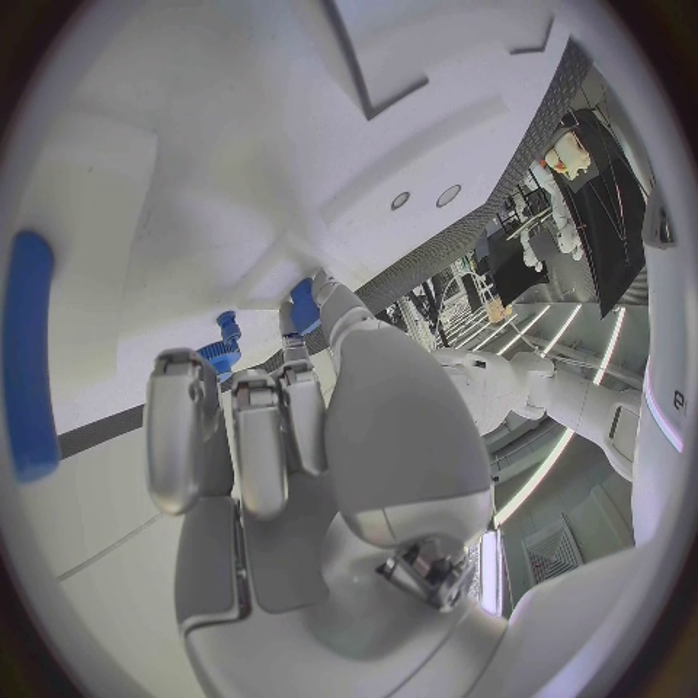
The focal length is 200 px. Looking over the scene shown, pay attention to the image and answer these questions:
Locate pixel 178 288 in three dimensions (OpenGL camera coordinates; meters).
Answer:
(-0.076, 0.022, -0.071)

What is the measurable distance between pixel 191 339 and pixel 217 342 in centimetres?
3.2

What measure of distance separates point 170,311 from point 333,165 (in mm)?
96

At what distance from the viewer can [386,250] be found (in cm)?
16.8

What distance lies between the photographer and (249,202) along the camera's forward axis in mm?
59

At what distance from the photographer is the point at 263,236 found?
8.0 cm

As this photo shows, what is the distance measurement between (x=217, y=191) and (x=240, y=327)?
11.6cm

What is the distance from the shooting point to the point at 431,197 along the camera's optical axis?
0.110 metres

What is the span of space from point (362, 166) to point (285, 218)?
0.038 meters

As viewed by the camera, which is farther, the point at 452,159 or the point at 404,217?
the point at 404,217

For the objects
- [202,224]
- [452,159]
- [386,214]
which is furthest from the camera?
[386,214]

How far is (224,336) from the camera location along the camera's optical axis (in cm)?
12.0

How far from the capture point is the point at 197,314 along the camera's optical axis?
9.8 cm

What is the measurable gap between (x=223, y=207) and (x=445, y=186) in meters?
0.129

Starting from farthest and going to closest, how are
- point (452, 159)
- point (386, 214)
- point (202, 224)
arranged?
point (386, 214) → point (452, 159) → point (202, 224)

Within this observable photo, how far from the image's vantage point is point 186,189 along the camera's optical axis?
3.9cm

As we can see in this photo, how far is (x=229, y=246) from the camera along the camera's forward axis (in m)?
0.072

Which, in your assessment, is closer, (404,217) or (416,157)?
(416,157)

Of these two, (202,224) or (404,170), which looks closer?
(202,224)

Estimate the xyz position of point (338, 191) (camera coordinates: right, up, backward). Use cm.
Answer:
(-0.2, 5.6, -7.6)

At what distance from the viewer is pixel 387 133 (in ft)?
0.183

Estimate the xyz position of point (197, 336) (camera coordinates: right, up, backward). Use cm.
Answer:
(-10.3, 0.7, -11.7)
